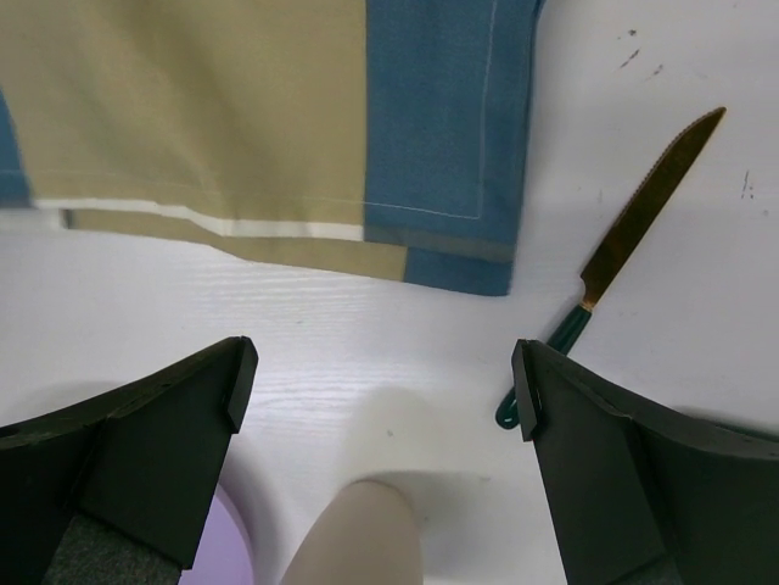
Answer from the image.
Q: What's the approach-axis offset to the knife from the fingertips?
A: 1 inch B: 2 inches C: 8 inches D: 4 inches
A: D: 4 inches
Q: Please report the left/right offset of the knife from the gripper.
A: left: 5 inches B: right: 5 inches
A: B: right: 5 inches
